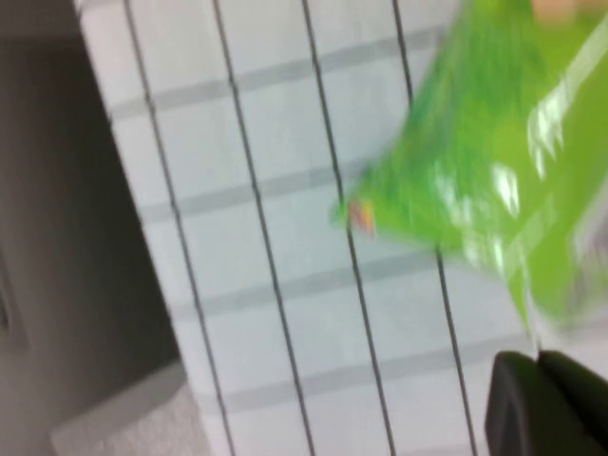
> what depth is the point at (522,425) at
9.1 centimetres.
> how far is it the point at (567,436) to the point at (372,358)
23.4 centimetres.
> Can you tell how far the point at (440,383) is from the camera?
31.5 centimetres.
